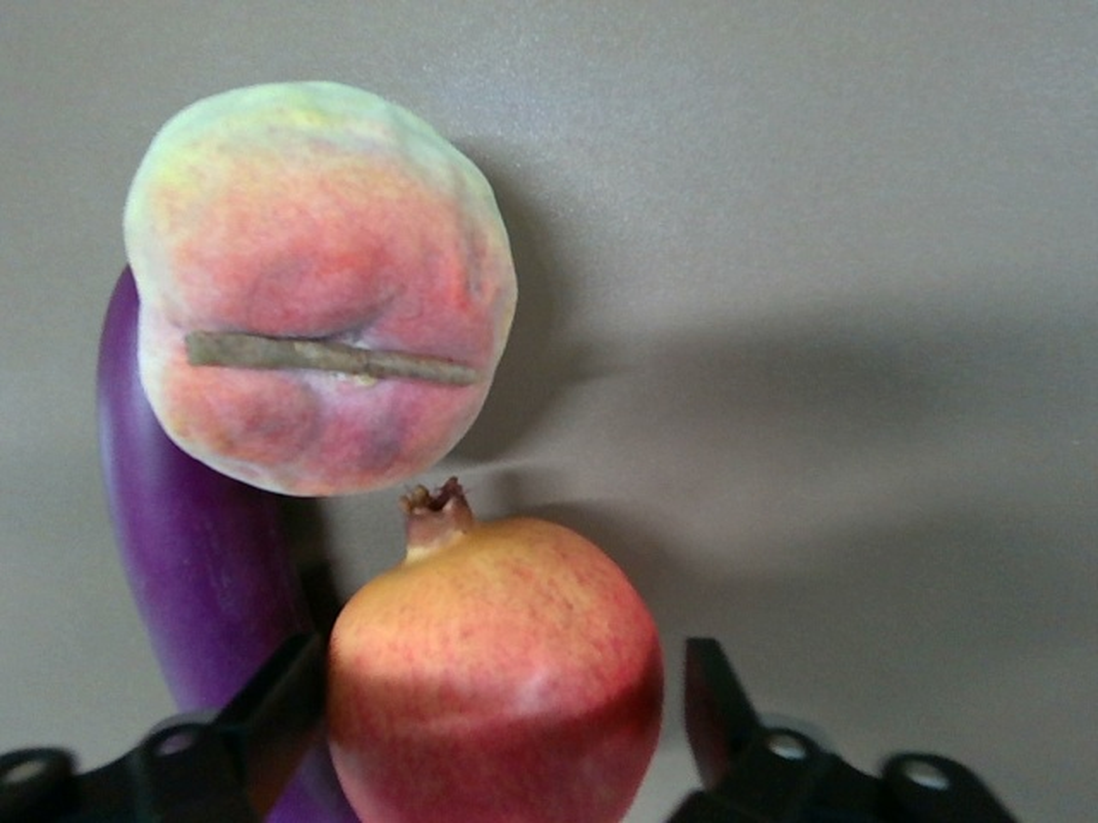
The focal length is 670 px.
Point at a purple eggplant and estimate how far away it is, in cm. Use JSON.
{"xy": [211, 573], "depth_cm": 15.9}
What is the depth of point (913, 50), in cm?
14.9
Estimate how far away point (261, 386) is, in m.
0.113
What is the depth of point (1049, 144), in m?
0.148
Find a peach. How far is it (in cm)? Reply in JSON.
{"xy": [318, 249], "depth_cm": 10.7}
